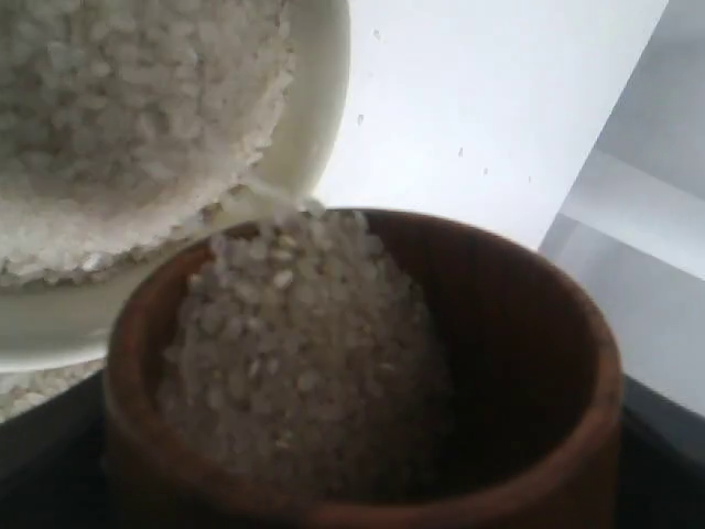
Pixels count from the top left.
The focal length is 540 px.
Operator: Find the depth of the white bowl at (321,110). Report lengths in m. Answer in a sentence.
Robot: From the lens, the white bowl at (321,110) is about 0.157 m away.
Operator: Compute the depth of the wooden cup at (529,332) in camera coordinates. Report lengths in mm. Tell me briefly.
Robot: The wooden cup at (529,332) sits 103 mm from the camera.
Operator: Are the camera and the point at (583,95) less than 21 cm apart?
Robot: No
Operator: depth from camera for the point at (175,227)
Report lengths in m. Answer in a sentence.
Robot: The point at (175,227) appears at a camera distance of 0.150 m.
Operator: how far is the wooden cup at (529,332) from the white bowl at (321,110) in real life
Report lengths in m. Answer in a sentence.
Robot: The estimated distance from the wooden cup at (529,332) to the white bowl at (321,110) is 0.088 m.
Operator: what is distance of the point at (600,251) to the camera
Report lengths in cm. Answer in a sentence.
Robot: The distance from the camera to the point at (600,251) is 55.5 cm.
